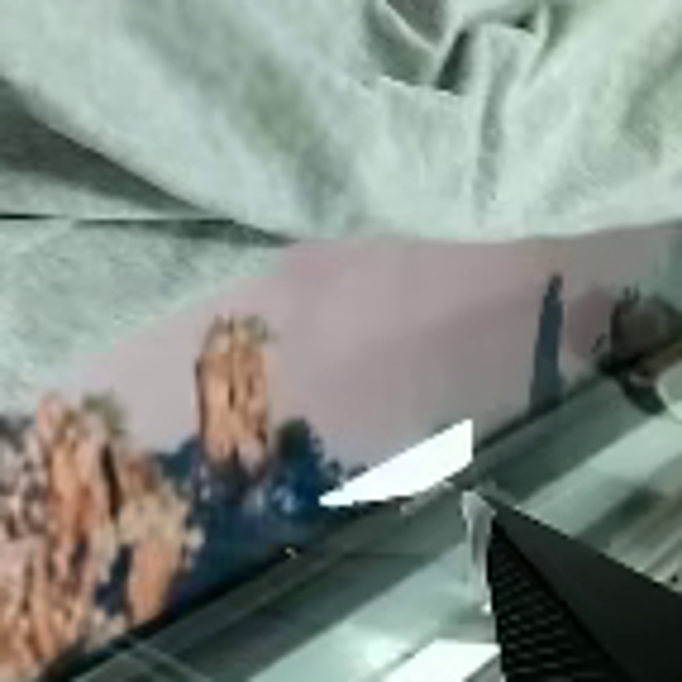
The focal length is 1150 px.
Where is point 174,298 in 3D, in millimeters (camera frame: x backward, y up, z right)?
(-344, 13, -50)

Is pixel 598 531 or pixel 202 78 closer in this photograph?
pixel 202 78

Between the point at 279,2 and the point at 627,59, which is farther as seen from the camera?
the point at 627,59

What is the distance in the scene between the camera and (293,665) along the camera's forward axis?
44.1cm

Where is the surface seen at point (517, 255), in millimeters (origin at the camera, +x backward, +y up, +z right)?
(-500, 37, 75)

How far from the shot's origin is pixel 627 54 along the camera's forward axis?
1.728 ft

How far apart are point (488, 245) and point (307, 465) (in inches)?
4.93

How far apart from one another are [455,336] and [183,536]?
0.515ft

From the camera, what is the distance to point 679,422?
0.703 meters

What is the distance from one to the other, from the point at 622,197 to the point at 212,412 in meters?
0.267

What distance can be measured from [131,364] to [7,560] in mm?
67

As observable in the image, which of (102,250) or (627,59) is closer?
(102,250)

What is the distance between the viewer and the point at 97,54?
11.28 inches

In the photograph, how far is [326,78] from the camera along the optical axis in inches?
14.01

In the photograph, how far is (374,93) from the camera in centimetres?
38.2

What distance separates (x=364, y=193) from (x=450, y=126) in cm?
5.5

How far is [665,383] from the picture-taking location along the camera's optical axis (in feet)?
2.200

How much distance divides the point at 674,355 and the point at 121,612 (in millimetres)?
412

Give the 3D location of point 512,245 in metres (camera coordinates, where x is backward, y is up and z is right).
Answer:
(-0.493, 0.040, 0.072)

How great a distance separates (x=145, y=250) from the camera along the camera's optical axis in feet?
1.075

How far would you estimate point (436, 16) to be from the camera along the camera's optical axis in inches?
15.79
